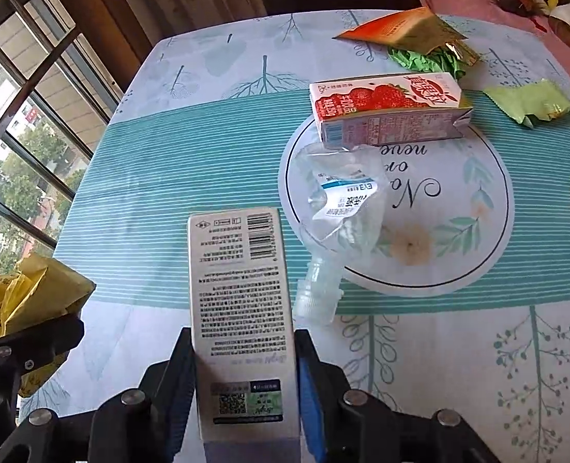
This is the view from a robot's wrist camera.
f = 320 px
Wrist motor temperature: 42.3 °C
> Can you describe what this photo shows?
Several pieces of packaging lie on a surface with a printed covering of stripes and leaf patterns. There is a tall white box covered in small print, a crumpled clear plastic bottle, a carton with strawberries on it and some crumpled wrappers. Black gripper parts are visible along the bottom.
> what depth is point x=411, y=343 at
18.2 cm
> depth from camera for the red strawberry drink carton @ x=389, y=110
22.4 cm
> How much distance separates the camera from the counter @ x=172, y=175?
28.2 cm
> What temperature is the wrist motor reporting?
The wrist motor is reporting 42.3 °C.
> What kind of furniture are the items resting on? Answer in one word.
Table
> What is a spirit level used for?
A spirit level is used to check whether a surface is perfectly horizontal or vertical.
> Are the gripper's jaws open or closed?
The jaws are at least partly open, with one on each side of the white box.
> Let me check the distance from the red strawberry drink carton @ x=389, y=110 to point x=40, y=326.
25.6 cm
